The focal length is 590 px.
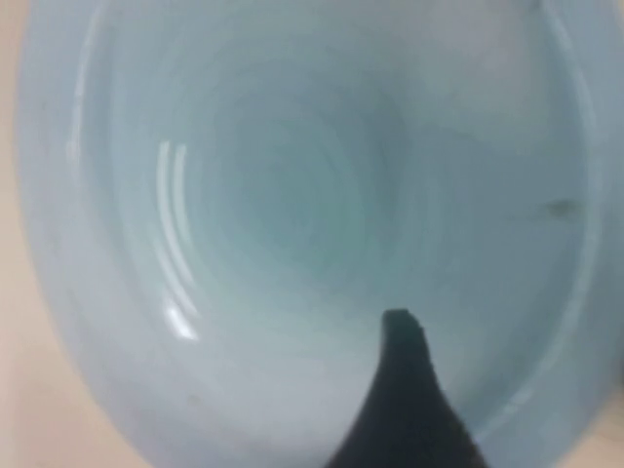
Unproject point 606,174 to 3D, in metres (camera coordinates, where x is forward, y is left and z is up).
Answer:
(0.126, -0.064, 0.014)

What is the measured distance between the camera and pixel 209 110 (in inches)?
7.48

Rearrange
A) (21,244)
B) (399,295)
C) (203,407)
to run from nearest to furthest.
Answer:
(399,295) → (203,407) → (21,244)

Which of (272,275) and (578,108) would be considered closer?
(578,108)

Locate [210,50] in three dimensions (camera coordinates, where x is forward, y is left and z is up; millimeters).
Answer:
(184, 29, 59)

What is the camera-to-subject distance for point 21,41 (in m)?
0.244

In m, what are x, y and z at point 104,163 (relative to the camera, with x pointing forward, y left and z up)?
(0.228, 0.077, 0.030)

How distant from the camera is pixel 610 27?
11.9cm

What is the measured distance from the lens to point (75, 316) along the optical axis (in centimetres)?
25.9

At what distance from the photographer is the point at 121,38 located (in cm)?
20.7

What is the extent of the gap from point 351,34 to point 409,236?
55mm

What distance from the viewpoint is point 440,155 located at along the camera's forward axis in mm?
147

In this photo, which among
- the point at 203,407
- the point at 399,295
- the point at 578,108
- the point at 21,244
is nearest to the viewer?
the point at 578,108

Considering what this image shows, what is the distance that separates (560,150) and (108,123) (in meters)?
0.160

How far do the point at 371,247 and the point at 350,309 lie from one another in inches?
0.83

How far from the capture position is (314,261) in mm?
178

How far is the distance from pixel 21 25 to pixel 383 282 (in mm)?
186

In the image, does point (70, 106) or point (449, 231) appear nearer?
point (449, 231)

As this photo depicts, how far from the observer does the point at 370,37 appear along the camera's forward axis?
0.151 m

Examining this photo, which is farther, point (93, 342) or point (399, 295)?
point (93, 342)

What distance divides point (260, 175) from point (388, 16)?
0.202 feet

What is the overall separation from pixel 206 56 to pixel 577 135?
0.112 m

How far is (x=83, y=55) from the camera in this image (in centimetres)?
22.2
